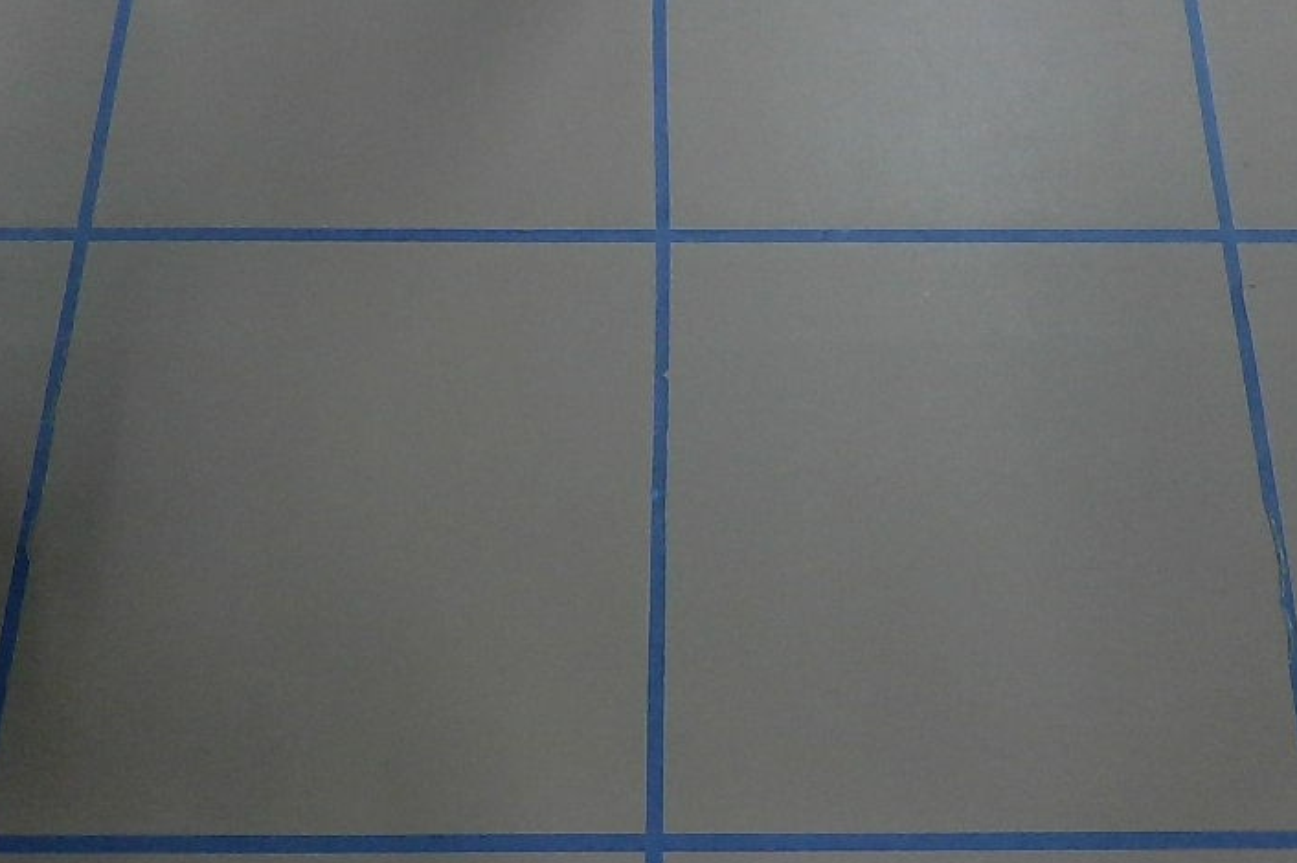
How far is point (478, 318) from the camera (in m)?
0.881
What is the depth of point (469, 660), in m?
0.795
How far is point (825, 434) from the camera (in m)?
0.852
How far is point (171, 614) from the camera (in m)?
0.801
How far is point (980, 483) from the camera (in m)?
0.840
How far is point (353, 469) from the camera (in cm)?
83.6
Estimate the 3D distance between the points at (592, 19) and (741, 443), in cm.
35.7
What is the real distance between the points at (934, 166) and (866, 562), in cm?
30.1
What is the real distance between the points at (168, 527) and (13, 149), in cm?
32.0
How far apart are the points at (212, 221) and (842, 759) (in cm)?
56.4
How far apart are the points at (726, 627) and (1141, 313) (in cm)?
36.5
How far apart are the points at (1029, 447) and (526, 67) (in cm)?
45.7
